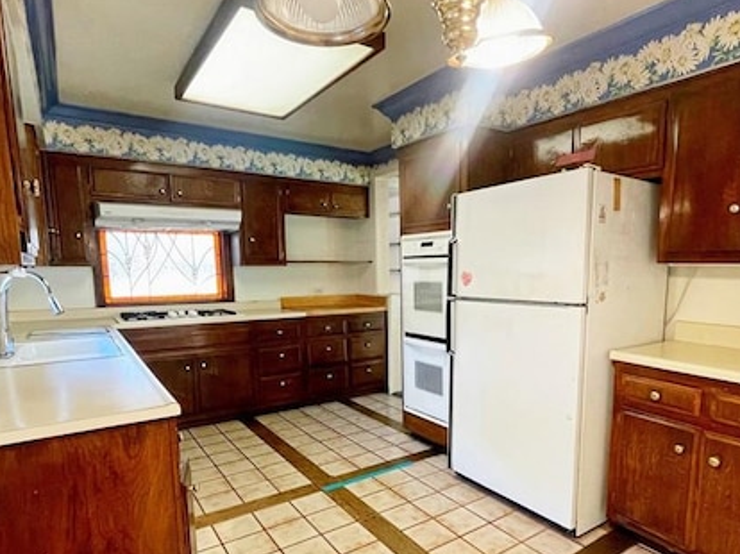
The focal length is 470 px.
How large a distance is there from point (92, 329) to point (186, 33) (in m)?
1.96

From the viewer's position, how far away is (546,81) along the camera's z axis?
284cm

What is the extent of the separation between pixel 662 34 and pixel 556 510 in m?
2.32

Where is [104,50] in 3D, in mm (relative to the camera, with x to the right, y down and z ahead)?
(-1391, -1173, 2809)

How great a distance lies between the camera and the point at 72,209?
379 centimetres

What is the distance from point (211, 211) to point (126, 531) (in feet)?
10.5

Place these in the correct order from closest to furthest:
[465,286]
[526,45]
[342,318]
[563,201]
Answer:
[526,45] < [563,201] < [465,286] < [342,318]

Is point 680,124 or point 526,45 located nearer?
point 526,45

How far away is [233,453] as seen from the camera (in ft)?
10.9

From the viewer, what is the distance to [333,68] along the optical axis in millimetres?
2658

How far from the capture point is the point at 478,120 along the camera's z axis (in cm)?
301

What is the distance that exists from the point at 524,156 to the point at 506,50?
1659mm

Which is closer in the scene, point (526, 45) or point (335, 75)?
point (526, 45)

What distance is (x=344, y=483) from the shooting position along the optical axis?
109 inches

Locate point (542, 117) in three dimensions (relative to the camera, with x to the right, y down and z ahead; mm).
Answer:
(1041, -929, 2870)

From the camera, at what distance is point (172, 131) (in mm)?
4108

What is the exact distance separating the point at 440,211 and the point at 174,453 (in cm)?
220

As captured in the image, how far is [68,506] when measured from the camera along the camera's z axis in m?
1.29

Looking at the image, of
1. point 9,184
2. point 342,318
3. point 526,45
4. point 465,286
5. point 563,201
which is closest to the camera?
point 9,184

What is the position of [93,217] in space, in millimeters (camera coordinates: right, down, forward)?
(-2067, -416, 3849)

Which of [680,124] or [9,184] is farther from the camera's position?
[680,124]

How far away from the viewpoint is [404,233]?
344cm

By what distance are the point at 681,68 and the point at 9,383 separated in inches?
122
